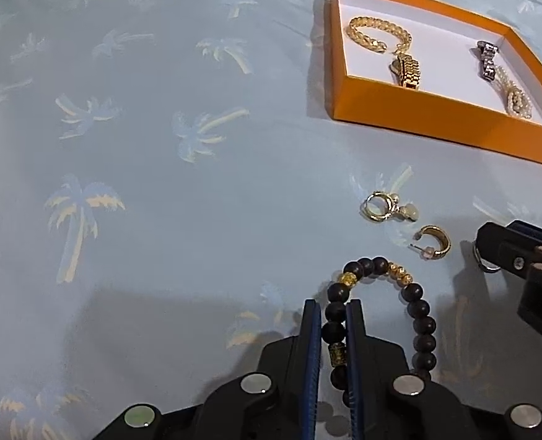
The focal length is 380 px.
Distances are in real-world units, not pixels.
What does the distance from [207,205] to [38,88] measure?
165 mm

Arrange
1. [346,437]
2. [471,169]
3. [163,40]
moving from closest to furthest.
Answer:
[346,437], [471,169], [163,40]

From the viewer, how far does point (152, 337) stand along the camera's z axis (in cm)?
13.8

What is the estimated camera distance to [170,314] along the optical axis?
0.473ft

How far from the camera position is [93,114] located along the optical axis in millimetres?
208

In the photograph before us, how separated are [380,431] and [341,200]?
0.133 metres

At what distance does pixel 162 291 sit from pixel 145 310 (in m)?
0.011

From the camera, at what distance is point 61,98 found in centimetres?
21.4

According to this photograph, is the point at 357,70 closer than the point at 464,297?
No

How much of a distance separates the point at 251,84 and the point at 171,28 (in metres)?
0.105

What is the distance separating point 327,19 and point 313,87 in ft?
0.397

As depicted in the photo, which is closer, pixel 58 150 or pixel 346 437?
pixel 346 437

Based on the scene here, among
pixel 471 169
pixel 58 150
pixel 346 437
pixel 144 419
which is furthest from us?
pixel 471 169

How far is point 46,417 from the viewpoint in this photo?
112mm

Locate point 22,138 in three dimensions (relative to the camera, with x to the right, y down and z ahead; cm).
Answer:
(-15.2, -4.7, 19.1)

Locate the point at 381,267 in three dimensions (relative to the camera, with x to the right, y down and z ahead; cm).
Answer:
(4.8, 2.1, 16.1)

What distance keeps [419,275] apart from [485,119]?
0.118 meters

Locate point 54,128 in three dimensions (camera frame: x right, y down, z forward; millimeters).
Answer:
(-132, -53, 197)

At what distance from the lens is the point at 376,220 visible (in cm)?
18.1

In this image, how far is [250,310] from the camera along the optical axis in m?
0.149

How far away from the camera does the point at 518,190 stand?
209mm

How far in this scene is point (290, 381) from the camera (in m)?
0.083

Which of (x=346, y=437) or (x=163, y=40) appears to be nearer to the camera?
(x=346, y=437)
